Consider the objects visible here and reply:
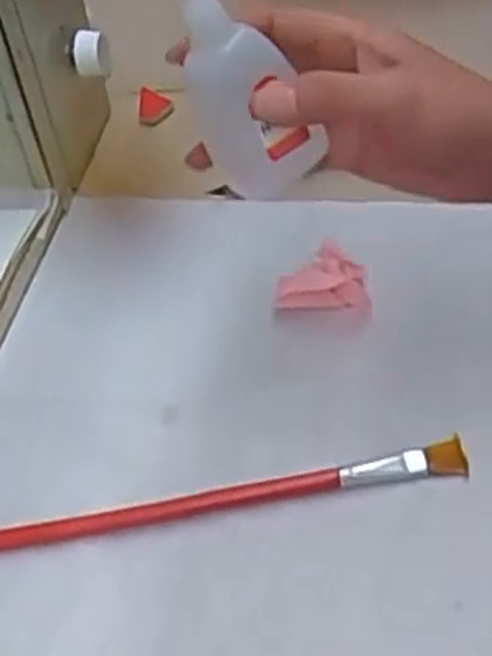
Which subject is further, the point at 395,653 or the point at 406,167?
the point at 406,167

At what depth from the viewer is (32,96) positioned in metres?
0.483

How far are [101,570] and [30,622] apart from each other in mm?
30

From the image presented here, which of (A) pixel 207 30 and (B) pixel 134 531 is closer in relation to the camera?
(A) pixel 207 30

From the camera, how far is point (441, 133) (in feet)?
1.177

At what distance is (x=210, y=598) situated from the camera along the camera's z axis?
14.33 inches

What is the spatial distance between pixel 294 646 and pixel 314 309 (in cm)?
15.7

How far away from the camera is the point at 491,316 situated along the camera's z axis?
434 mm

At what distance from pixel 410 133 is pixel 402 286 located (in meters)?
0.107

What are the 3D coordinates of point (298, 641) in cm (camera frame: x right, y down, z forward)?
(1.8, 10.6, 35.2)

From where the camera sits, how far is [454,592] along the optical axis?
0.353 metres

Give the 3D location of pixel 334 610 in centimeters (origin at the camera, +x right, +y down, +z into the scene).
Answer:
(3.1, 9.7, 35.8)

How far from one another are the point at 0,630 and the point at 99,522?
0.165ft

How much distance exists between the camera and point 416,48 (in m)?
0.364

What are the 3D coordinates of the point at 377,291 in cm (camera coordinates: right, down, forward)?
(6.0, -1.7, 45.1)

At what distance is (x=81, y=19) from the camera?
0.532 metres

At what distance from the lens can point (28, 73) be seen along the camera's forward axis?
47.5cm

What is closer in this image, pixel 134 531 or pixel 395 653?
pixel 395 653

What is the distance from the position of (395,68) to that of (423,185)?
2.02 inches

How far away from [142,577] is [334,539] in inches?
2.82

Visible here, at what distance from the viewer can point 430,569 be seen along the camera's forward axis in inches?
14.22
